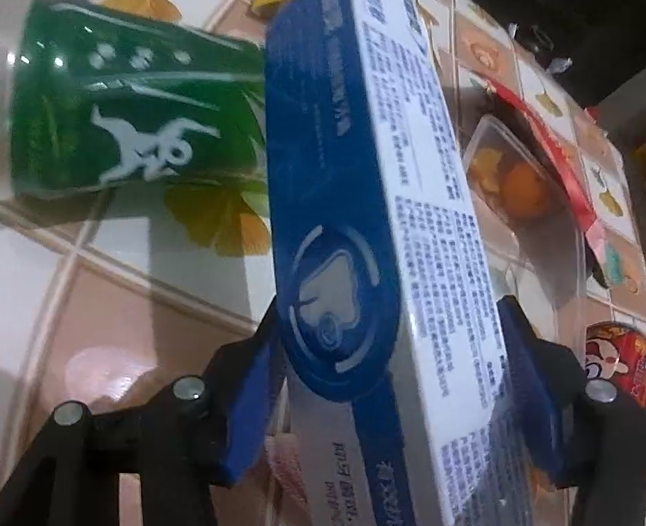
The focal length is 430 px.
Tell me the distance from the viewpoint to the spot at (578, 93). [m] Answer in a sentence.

The distance between the lens and the spot at (578, 93) is 1.096 meters.

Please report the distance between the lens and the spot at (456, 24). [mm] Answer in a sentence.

From where the picture was taken, the spot at (456, 24) is about 390 millimeters away.

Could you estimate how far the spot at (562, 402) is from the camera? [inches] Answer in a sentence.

From where the picture was taken, the spot at (562, 402) is about 2.9 inches away.

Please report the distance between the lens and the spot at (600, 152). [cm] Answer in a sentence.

The spot at (600, 152) sits 45.5 centimeters from the camera.

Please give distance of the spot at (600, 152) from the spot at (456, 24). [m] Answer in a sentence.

The actual distance between the spot at (600, 152) and the spot at (456, 24) is close to 0.257 meters.

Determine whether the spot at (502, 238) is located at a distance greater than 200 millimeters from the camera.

yep

